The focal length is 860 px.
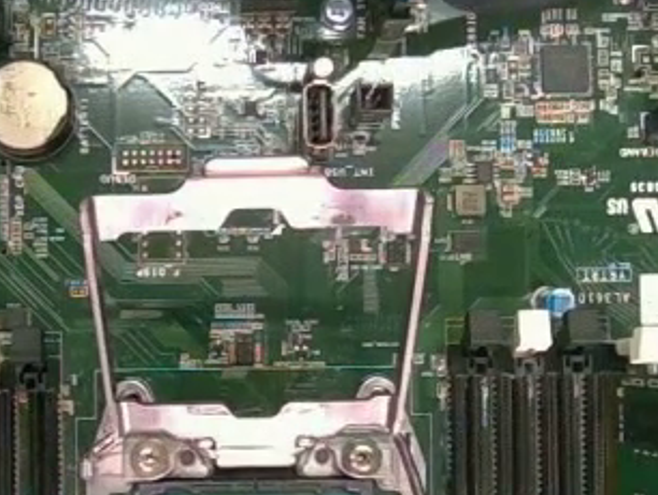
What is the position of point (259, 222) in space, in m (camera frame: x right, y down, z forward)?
(-0.016, -0.005, 0.194)

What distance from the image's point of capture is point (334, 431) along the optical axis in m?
0.186

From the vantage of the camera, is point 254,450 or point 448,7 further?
point 448,7

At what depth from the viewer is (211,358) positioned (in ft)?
0.622

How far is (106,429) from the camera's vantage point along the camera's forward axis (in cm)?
18.3

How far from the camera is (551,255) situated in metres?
0.202

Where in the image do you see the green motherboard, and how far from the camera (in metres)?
[241, 54], 0.198 metres

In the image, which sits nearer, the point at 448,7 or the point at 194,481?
the point at 194,481

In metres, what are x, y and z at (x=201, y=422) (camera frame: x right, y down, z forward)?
(-0.028, 0.038, 0.183)

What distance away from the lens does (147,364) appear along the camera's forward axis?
0.188m

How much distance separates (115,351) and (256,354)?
0.105 feet

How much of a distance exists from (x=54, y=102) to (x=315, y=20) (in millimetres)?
62

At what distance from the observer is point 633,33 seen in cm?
21.0

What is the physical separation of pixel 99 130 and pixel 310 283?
5.9 cm

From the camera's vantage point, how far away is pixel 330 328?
0.635ft

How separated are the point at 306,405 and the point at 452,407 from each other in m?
0.035

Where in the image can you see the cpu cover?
(254, 190)

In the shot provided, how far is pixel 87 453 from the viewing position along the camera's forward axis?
0.183 metres
